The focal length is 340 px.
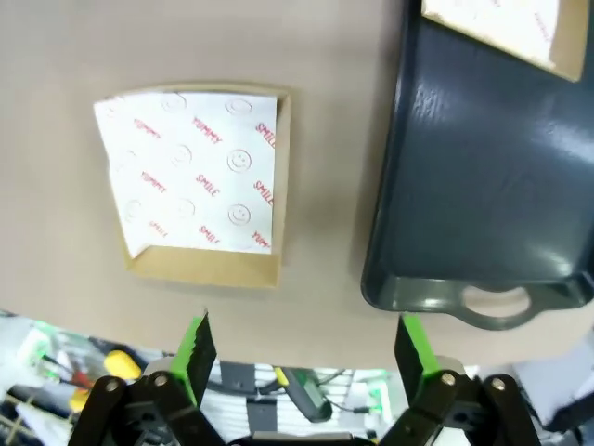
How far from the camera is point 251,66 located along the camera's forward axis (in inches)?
8.37

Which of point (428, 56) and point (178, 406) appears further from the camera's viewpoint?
point (428, 56)

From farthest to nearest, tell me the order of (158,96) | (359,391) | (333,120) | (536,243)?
(359,391) > (536,243) > (333,120) > (158,96)

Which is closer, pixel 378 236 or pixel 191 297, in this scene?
pixel 378 236

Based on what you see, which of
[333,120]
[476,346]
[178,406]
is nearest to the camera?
[178,406]

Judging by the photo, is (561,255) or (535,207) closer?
(535,207)

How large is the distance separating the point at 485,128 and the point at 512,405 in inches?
8.27

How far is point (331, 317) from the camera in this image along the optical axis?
306 millimetres

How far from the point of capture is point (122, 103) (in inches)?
7.70

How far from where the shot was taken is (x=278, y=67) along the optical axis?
0.699ft

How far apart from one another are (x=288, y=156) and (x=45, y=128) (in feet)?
0.722

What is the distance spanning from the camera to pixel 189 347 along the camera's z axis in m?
0.115

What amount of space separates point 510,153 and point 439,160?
0.212 feet

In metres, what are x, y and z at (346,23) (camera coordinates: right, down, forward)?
(0.033, -0.142, 0.198)

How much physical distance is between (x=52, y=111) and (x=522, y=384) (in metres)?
2.226

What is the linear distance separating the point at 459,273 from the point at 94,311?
0.375 m

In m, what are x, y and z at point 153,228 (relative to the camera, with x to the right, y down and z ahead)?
(-0.121, -0.003, 0.266)

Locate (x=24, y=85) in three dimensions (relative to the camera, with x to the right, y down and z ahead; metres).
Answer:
(-0.246, -0.131, 0.209)

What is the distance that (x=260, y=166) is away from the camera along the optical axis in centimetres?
24.5

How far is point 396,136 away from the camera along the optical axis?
220 millimetres

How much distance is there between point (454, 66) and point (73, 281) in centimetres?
40.0

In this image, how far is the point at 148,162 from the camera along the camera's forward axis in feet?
0.754

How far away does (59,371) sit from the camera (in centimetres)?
53.2
